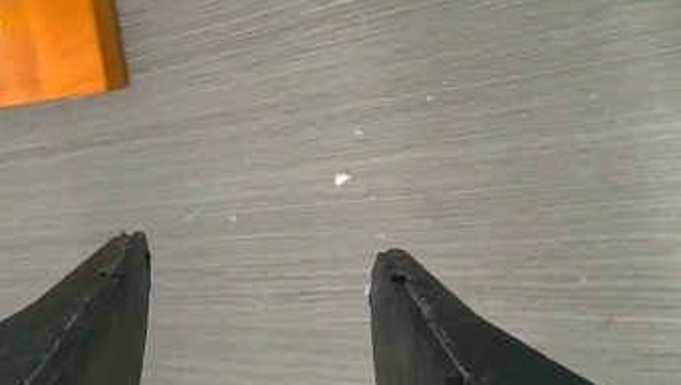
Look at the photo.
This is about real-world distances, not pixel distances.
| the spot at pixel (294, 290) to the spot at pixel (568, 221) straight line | 166 mm |
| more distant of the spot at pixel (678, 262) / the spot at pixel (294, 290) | the spot at pixel (294, 290) |
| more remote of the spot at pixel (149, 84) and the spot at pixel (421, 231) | the spot at pixel (149, 84) |
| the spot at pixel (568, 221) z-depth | 402 mm |
